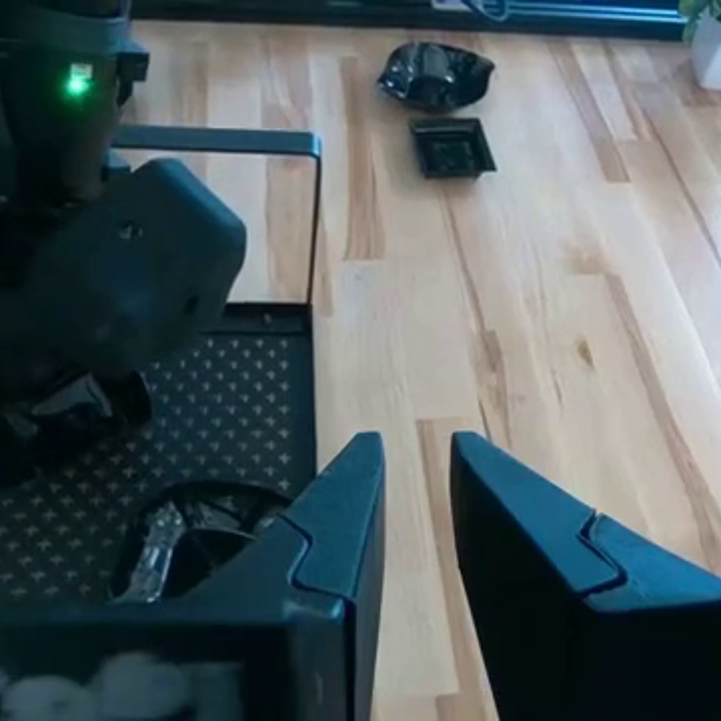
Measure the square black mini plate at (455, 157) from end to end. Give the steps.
Actual span ≈ 5.9 cm
Opposite edges: (417, 148), (489, 148)
Apparent span = 489 - 417 = 72 px
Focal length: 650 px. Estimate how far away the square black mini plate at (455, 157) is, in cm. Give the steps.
Distance from the camera = focal length * actual span / apparent span = 650 * 5.9 / 72 = 53.3 cm
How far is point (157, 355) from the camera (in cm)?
20.7
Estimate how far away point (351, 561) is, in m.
0.065
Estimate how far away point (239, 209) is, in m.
0.485
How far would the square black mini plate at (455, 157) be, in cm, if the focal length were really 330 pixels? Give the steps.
Distance from the camera = focal length * actual span / apparent span = 330 * 5.9 / 72 = 27.0 cm
